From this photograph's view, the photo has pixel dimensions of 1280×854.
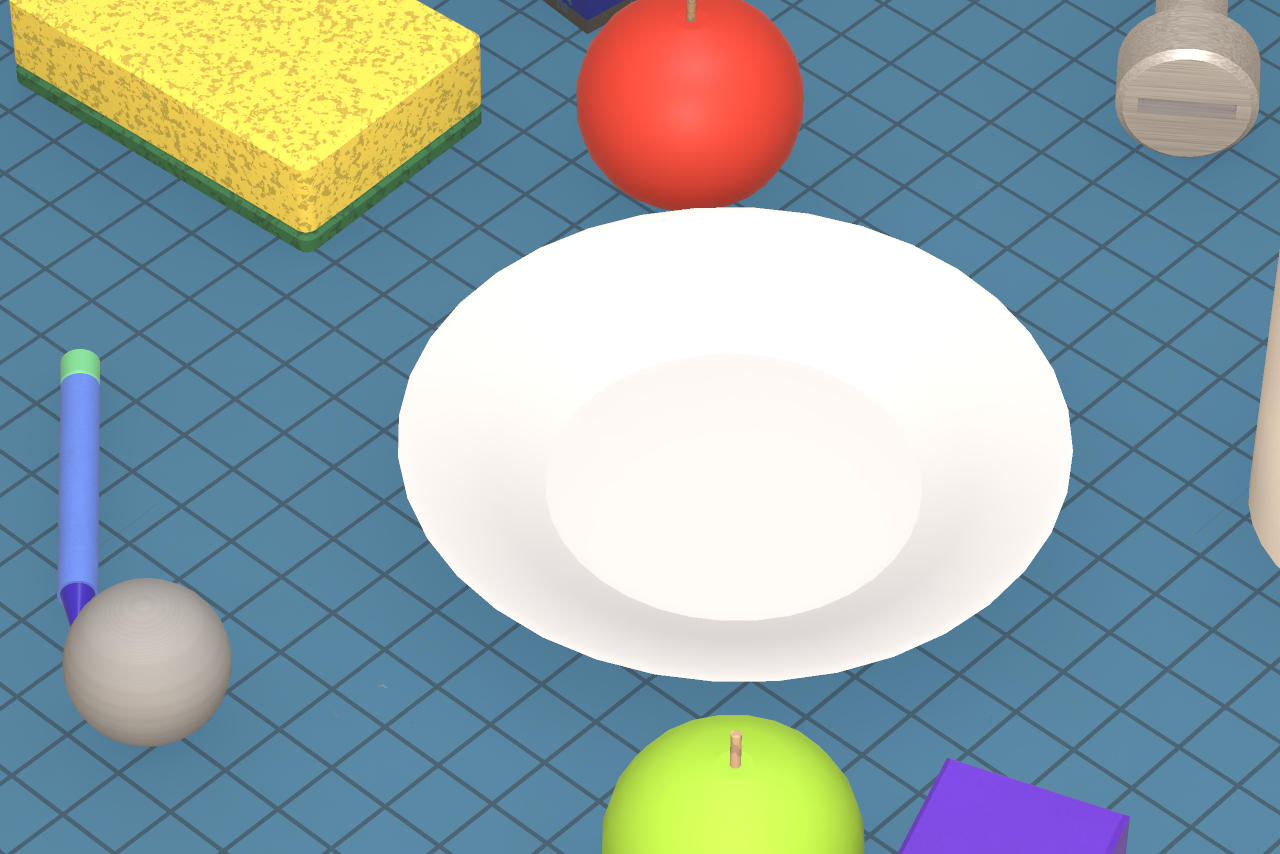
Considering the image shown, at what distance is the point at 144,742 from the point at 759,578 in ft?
0.519

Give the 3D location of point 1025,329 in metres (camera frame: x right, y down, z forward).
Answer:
(0.097, -0.025, 1.279)

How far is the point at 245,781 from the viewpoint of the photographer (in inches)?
47.19

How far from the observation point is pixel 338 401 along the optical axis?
4.233ft

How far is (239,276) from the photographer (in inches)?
52.09

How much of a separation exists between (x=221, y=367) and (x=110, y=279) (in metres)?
0.045

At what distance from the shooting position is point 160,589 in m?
1.190

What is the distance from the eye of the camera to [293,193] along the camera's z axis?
51.80 inches

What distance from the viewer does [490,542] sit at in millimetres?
1235

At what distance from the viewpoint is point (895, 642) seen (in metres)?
1.203

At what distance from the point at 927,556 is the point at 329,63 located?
219 millimetres

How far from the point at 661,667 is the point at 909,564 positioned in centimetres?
7.9

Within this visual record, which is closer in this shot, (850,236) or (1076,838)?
(1076,838)

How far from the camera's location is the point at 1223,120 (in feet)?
4.415

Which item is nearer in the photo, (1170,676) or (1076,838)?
(1076,838)

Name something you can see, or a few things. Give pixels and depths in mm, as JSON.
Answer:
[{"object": "ball", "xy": [147, 662], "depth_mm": 1178}]

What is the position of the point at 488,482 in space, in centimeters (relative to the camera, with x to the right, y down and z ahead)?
(-3.7, 1.4, 125.4)
